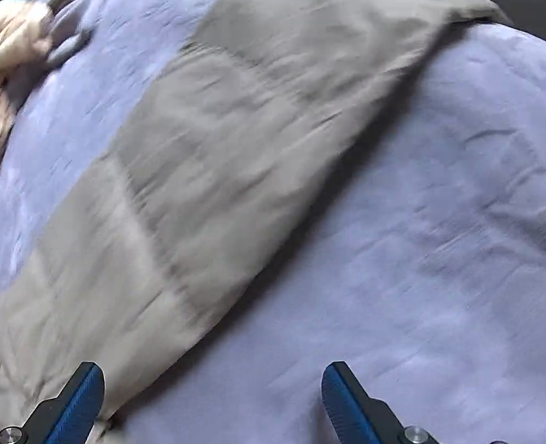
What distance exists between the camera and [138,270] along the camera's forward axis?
17.9cm

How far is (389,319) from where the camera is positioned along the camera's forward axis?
135 millimetres

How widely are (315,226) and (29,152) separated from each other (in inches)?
14.62

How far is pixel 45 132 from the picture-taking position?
1.063ft

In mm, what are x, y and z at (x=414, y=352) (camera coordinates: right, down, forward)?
(61, 51, 124)

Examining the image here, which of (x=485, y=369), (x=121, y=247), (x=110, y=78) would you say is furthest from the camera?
(x=110, y=78)

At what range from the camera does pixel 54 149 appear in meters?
0.298

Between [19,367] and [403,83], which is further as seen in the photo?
[19,367]

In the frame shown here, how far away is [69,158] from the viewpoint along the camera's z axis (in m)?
0.277

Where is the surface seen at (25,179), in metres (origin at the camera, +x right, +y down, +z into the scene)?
(-0.286, -0.063, 0.319)

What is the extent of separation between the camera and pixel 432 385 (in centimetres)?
11.5

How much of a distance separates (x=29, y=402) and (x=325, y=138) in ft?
0.942

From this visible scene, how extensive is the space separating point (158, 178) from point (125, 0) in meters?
0.290

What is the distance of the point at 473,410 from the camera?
0.335 feet

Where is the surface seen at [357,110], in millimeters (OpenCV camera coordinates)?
(39, -51, 144)

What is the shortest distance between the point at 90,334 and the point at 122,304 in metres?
0.036

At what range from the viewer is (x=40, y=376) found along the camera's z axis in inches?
7.59

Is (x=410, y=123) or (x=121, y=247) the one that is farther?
(x=121, y=247)

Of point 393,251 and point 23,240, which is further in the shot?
point 23,240

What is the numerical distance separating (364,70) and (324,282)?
0.332 ft

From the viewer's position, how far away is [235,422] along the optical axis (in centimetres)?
14.9

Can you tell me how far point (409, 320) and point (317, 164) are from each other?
3.01 inches

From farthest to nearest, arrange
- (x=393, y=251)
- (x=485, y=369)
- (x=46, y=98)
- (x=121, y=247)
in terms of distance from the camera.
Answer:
(x=46, y=98)
(x=121, y=247)
(x=393, y=251)
(x=485, y=369)
